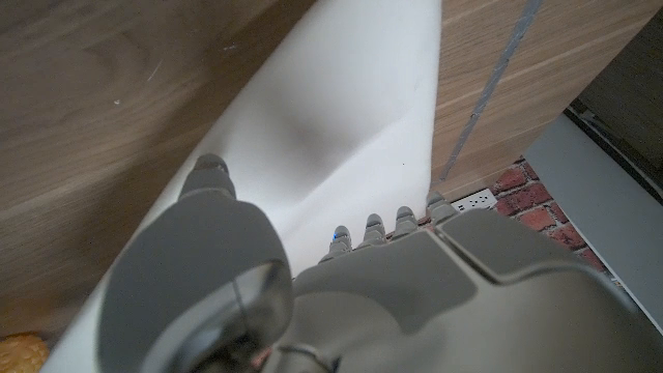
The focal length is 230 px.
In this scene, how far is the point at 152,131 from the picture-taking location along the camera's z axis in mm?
198

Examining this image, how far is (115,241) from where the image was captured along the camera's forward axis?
306 mm

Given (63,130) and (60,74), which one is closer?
(60,74)

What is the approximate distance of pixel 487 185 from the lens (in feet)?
2.21

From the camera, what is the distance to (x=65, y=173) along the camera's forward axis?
0.666 feet

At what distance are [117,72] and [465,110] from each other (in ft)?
1.25

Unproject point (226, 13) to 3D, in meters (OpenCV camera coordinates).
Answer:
(-0.065, -0.106, 0.150)

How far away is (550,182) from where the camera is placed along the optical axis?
4.362ft

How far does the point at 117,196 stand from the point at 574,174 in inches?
77.50

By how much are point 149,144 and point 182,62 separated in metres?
0.09

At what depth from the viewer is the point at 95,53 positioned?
0.14 m

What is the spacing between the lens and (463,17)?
20.9 centimetres

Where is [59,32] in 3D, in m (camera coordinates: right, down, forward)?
(-0.151, -0.083, 0.131)

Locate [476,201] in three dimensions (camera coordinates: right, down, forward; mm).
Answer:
(434, 24, 670)

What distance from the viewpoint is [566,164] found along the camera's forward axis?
135.3 cm

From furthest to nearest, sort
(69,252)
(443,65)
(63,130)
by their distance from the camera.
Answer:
(69,252) → (443,65) → (63,130)

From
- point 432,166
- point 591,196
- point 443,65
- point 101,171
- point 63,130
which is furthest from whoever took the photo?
point 591,196

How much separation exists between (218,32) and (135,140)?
0.12 m

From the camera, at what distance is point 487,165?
53.3cm

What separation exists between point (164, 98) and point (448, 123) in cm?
34.7

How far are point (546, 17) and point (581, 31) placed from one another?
80 mm

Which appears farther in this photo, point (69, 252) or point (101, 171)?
point (69, 252)

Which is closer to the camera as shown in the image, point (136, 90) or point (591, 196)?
point (136, 90)
